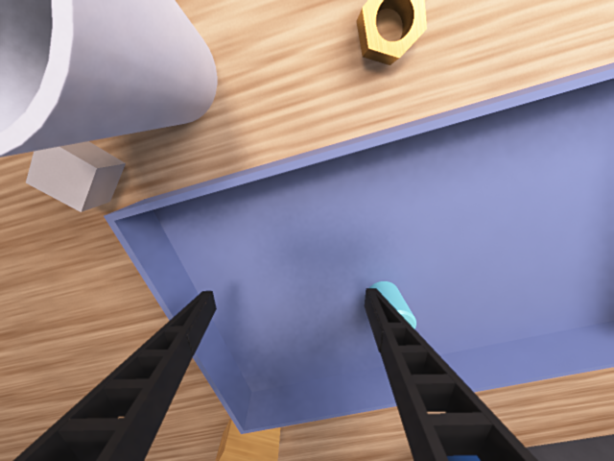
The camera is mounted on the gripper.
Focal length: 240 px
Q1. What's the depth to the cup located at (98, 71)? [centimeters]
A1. It's about 4.7 cm away.

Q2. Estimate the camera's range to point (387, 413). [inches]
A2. I'd estimate 8.9 in.

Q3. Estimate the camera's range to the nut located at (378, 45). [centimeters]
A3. I'd estimate 10.7 cm.

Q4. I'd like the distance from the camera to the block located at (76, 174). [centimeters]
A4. 12.0 cm.

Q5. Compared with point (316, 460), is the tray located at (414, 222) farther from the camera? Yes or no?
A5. No

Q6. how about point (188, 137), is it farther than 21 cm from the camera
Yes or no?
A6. No

